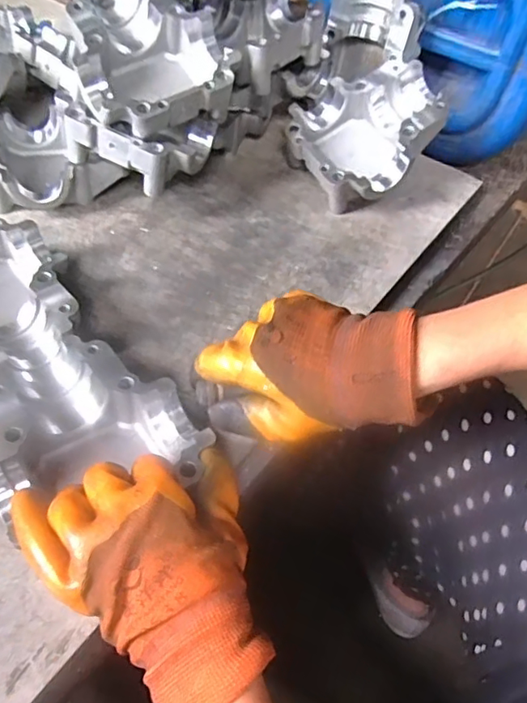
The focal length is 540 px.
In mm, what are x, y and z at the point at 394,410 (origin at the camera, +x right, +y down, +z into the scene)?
(76, 36, 319)

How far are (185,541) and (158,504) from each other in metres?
0.024

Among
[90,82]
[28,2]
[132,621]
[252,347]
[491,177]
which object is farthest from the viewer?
[28,2]

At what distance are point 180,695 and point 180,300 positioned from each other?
32.8 cm

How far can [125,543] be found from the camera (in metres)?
0.254

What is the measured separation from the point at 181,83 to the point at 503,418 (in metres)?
0.420

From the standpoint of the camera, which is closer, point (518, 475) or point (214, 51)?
point (518, 475)

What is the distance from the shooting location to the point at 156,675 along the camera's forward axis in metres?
0.245

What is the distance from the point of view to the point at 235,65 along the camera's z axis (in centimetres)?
52.4

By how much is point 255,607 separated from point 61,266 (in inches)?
21.42

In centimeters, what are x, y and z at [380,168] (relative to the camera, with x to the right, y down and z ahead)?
(11.6, -17.9, 59.2)

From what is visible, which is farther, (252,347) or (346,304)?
(346,304)

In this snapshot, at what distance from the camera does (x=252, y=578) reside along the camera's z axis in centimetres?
75.3

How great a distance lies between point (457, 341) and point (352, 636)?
22.77 inches

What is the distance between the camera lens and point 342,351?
324 millimetres

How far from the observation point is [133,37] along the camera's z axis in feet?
1.756

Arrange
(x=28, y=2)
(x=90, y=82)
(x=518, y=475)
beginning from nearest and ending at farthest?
(x=518, y=475) < (x=90, y=82) < (x=28, y=2)

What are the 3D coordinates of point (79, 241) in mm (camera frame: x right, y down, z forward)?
(-176, -102, 521)

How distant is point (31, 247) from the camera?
45.7 centimetres

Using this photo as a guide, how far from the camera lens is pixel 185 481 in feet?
1.033

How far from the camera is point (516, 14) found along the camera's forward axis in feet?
1.974

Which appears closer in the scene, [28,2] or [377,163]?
[377,163]

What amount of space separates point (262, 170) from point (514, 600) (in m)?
0.500
